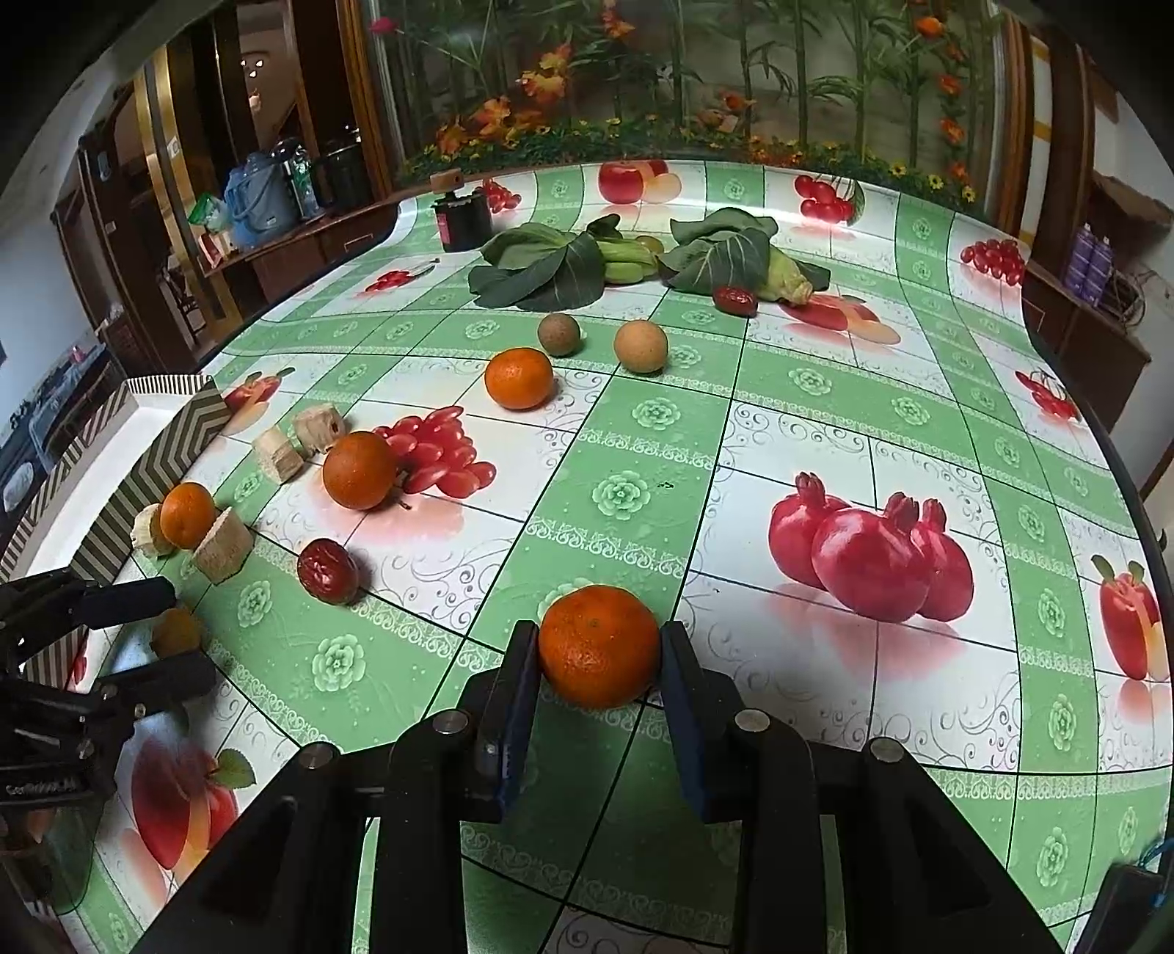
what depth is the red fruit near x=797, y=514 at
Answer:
Estimated at 6.1 inches.
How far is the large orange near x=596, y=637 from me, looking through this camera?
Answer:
I'd say 4.2 inches.
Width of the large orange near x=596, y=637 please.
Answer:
I'd estimate 1.2 inches.
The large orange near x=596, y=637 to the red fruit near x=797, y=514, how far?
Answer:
It's about 3.7 inches.
